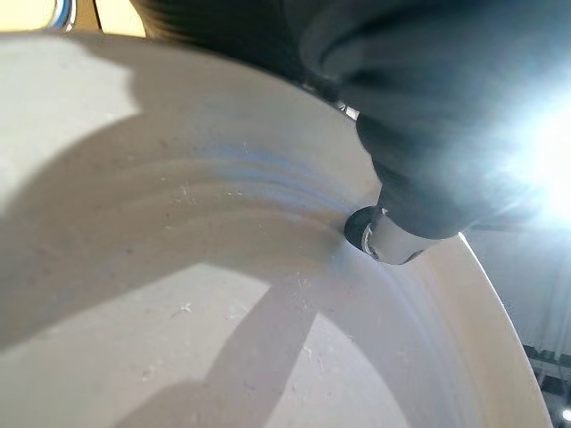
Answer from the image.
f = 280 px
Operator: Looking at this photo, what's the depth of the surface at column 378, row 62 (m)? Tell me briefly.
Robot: 0.067 m from the camera.
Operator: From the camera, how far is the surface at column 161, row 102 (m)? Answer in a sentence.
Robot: That's 0.107 m.
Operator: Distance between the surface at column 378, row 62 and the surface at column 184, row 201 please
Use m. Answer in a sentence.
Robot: I get 0.079 m.
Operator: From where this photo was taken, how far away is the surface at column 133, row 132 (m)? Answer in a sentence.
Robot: It's 0.102 m away.
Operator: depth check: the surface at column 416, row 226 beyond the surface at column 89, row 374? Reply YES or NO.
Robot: YES
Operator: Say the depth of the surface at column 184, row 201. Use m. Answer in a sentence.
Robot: I'd say 0.107 m.
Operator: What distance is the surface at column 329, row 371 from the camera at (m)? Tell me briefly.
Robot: Maybe 0.117 m.
